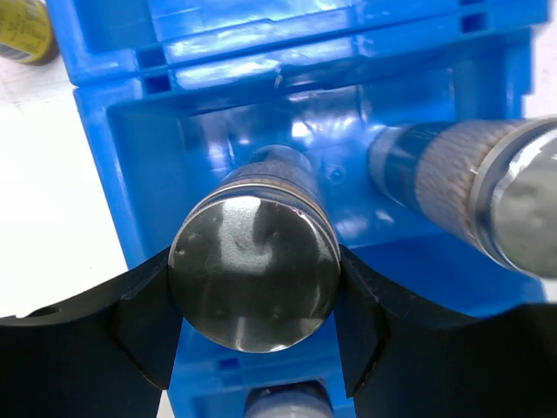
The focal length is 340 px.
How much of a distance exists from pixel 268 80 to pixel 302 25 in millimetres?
26

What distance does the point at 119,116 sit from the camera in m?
0.156

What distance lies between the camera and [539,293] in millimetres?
191

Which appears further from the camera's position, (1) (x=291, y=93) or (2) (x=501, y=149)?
(1) (x=291, y=93)

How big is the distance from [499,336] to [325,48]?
13.1 centimetres

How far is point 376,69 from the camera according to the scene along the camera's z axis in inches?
7.23

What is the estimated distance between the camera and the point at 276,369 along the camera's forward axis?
0.179m

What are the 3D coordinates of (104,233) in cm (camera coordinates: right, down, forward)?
(-13.6, 1.7, 27.6)

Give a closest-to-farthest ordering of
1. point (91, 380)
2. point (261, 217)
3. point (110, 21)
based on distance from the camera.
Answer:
1. point (91, 380)
2. point (261, 217)
3. point (110, 21)

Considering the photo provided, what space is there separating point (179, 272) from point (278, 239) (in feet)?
0.113

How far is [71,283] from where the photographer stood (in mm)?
287

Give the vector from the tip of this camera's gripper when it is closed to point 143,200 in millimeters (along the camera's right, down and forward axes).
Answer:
(-59, -23, 21)

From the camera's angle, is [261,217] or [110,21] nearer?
[261,217]

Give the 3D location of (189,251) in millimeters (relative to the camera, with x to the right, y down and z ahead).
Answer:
(-26, 12, 109)

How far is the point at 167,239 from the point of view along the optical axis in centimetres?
19.2

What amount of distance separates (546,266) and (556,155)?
38 mm

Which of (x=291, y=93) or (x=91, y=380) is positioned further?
(x=291, y=93)

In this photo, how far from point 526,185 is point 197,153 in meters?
0.205

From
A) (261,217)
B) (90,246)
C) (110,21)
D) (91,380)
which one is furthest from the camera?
(90,246)

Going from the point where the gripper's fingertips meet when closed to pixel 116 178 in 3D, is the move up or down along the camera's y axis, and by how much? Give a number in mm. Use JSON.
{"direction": "up", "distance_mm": 32}

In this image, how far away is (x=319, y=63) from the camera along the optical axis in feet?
0.473

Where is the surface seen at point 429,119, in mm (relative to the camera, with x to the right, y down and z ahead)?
(118, -69, 253)

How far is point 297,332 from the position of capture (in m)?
0.111

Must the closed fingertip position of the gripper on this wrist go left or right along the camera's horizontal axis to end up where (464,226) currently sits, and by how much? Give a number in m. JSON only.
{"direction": "right", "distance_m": 0.083}

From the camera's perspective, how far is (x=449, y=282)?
0.676 ft

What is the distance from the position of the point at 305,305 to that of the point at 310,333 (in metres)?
0.010

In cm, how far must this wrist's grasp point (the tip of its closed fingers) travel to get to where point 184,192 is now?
10.6
